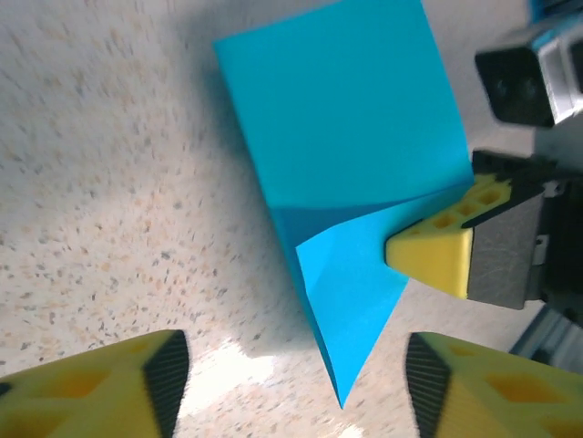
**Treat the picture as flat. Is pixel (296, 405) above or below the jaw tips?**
below

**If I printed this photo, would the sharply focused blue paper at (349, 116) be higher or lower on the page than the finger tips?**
higher

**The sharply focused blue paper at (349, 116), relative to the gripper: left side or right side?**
right

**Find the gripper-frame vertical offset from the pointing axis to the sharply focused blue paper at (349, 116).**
40 mm up

